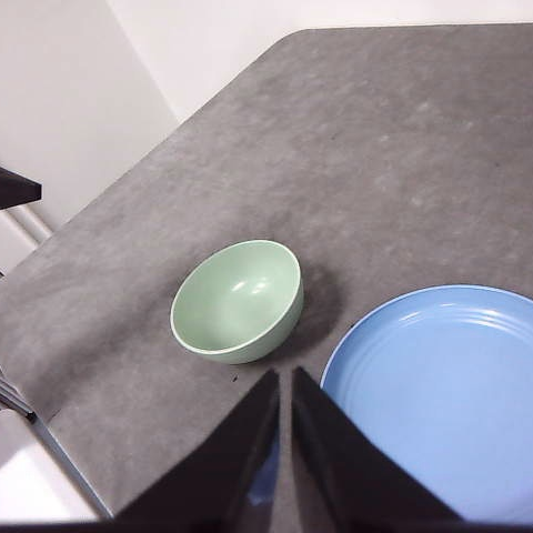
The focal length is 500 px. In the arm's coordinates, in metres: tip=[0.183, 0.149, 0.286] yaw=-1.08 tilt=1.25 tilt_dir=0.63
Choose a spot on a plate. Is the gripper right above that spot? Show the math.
Plate: pixel (469, 401)
Going straight down, the gripper lands: below the picture
Gap right in the picture ≈ 0.041 m
Gap up in the picture ≈ 0.141 m
Picture right, in the arm's axes = (cos(yaw), sin(yaw)) = (cos(-1.08), sin(-1.08)) = (0.471, -0.882)
Picture up, in the arm's axes = (-sin(yaw), cos(yaw)) = (0.882, 0.471)
Move = gap right × picture right + gap up × picture up = 0.041 × (0.471, -0.882) + 0.141 × (0.882, 0.471) = (0.144, 0.030) m
Target = tip + move = (0.183, 0.149) + (0.144, 0.030) = (0.327, 0.179) m
Distance to move = √(0.144² + 0.030²) = 0.147 m
Lined up (within 0.02 m)? 0.147 ≥ 0.02, so no
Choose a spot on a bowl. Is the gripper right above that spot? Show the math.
Bowl: pixel (238, 301)
Going straight down, the gripper lands: below the picture
Gap right in the picture ≈ -0.152 m
Gap up in the picture ≈ 0.301 m
Picture right, in the arm's axes = (cos(yaw), sin(yaw)) = (cos(-1.08), sin(-1.08)) = (0.471, -0.882)
Picture up, in the arm's axes = (-sin(yaw), cos(yaw)) = (0.882, 0.471)
Move = gap right × picture right + gap up × picture up = -0.152 × (0.471, -0.882) + 0.301 × (0.882, 0.471) = (0.194, 0.276) m
Target = tip + move = (0.183, 0.149) + (0.194, 0.276) = (0.377, 0.425) m
Distance to move = √(0.194² + 0.276²) = 0.337 m
Lined up (within 0.02 m)? 0.337 ≥ 0.02, so no
